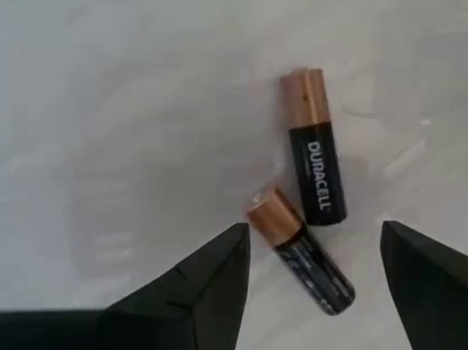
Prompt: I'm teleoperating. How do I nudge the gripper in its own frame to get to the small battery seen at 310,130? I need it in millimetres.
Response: 2 to the left, then 33 up, then 10 forward

